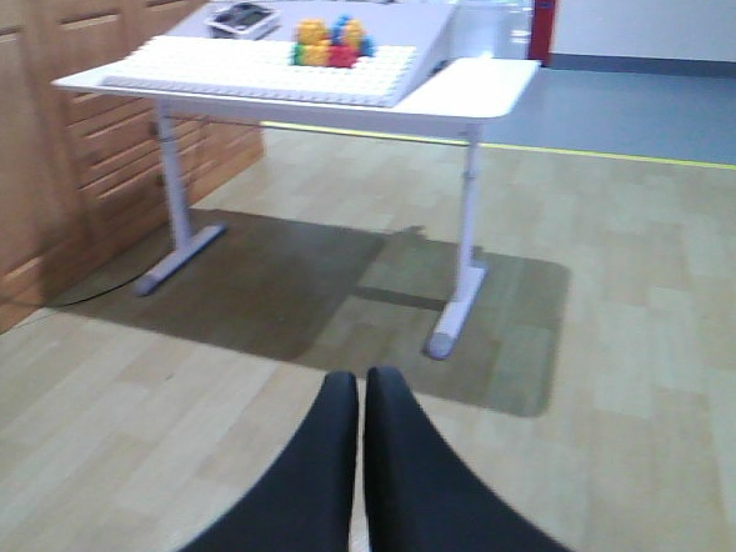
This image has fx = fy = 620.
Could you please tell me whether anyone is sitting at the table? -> No, nobody is.
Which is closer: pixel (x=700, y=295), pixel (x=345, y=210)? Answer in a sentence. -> Pixel (x=700, y=295) is in front.
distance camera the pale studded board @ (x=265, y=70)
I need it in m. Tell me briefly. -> Close to 1.43m.
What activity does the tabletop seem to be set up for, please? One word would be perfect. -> Building
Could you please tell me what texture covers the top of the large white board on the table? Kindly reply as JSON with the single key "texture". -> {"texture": "raised studs"}
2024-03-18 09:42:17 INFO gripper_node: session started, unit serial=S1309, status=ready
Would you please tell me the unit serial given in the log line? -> The unit serial in the log line is S1309.
